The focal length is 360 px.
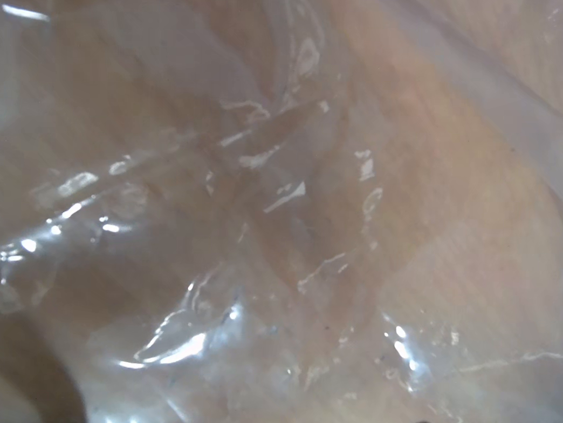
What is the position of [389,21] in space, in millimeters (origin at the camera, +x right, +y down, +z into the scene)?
(40, -67, 148)

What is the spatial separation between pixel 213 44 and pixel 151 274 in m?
0.066

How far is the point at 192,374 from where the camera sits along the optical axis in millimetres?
108

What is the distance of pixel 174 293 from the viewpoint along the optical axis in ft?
0.342

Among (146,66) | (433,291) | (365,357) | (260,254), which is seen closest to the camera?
(146,66)

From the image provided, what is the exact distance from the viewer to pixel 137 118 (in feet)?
0.316

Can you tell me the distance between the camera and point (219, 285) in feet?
0.368

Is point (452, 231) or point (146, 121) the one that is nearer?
point (146, 121)

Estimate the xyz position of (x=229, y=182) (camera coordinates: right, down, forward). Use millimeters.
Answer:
(-17, -8, 113)

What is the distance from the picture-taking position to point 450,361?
0.595 feet

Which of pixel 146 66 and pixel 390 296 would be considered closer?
pixel 146 66

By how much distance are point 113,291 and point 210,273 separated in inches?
1.15

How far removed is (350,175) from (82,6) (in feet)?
0.323

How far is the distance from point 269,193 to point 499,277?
0.475 ft

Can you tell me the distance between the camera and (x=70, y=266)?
88mm

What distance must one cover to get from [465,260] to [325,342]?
86 millimetres

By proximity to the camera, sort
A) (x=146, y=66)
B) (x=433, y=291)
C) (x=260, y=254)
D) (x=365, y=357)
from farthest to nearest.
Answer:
(x=433, y=291)
(x=365, y=357)
(x=260, y=254)
(x=146, y=66)

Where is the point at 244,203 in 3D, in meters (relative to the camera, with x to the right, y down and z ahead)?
(-0.013, -0.002, 0.116)

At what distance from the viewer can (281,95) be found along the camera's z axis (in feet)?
0.400

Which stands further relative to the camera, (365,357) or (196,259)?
(365,357)

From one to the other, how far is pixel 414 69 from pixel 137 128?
0.377 ft

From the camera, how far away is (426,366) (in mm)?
172

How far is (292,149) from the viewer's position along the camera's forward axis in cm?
12.5
